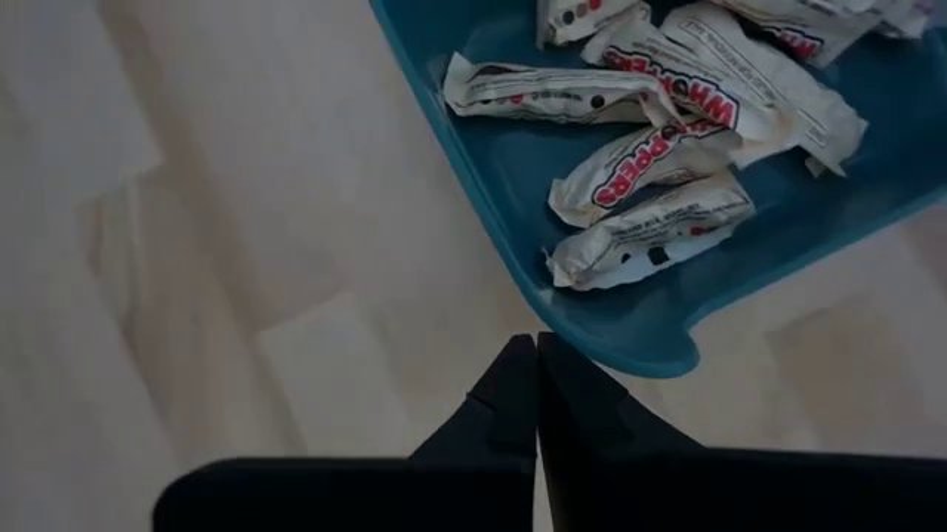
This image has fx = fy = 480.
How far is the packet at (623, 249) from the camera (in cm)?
16.7
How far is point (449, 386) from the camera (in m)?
0.19
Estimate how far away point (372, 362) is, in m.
0.19
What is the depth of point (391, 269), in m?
0.19
